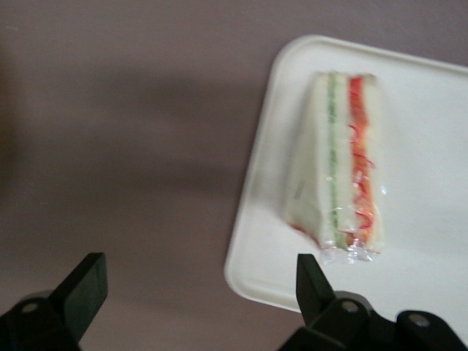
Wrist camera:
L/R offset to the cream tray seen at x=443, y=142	0.20m to the right
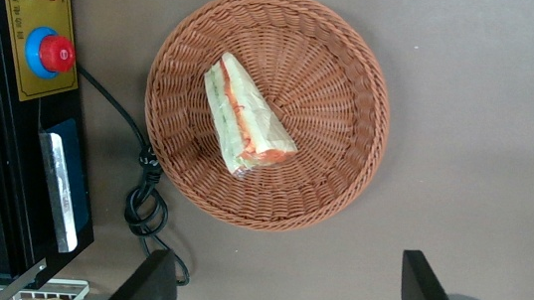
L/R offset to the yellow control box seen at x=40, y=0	0.29m to the left
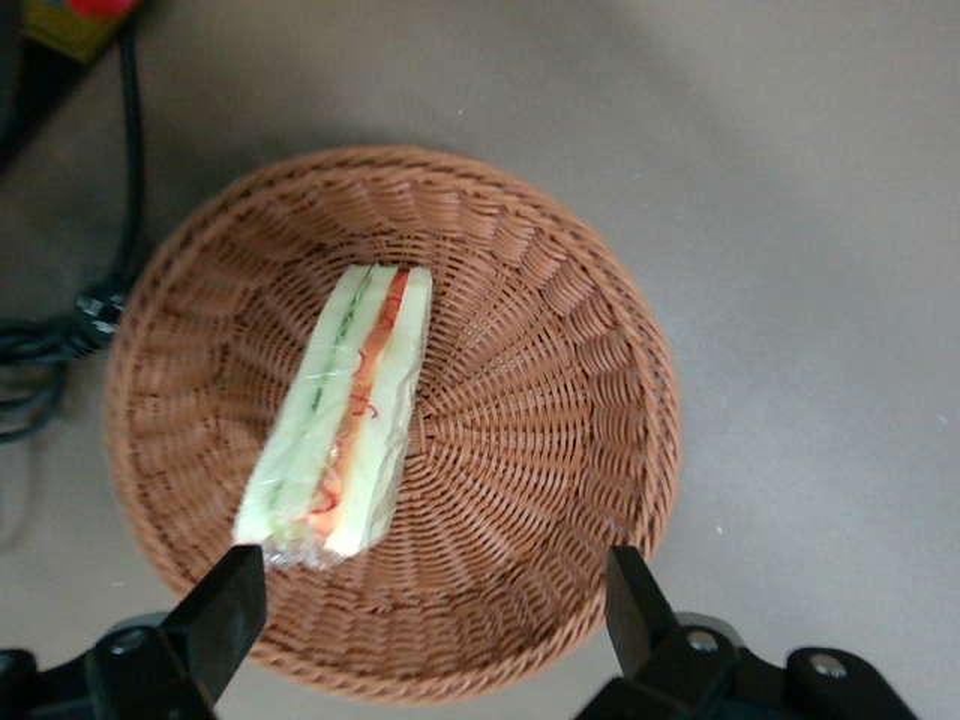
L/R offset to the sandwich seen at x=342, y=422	0.05m to the left
